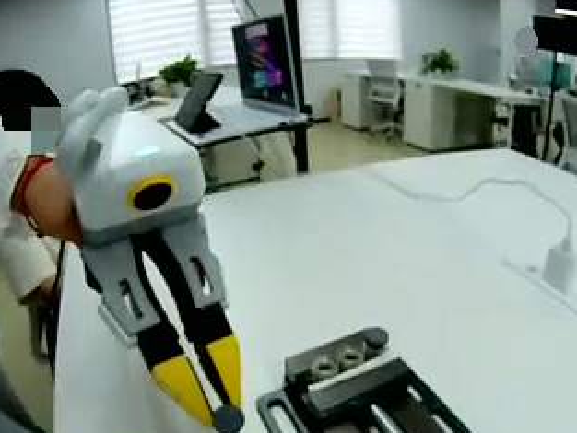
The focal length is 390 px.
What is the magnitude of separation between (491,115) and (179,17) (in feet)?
11.634

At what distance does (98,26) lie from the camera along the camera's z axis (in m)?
3.611

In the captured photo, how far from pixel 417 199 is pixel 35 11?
14.919 feet

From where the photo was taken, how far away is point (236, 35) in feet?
3.310

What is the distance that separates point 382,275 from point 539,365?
0.218 meters

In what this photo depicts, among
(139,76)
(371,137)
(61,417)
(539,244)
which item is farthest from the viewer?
(371,137)

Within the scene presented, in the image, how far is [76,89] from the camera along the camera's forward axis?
3.745 m

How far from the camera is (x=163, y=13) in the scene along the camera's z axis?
385.6cm

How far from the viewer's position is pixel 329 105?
4823 mm

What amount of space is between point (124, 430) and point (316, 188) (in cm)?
56.4

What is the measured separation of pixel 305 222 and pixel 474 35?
591.8cm

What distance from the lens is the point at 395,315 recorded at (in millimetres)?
392

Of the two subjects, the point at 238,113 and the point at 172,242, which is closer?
the point at 172,242

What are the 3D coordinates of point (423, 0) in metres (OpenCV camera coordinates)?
(1.847, -3.049, 4.627)

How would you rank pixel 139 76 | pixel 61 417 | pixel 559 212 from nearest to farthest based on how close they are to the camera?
1. pixel 61 417
2. pixel 559 212
3. pixel 139 76

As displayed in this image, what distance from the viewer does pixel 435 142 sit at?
3579mm

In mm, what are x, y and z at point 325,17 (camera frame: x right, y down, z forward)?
(462, -2483, 4399)

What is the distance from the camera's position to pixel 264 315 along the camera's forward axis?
1.323ft

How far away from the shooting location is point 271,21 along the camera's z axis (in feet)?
2.697

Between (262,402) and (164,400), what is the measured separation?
8.8 cm

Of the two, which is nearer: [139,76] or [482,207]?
[482,207]

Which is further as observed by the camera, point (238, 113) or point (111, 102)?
point (238, 113)

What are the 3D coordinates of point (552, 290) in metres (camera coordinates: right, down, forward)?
(0.339, 0.082, 0.414)
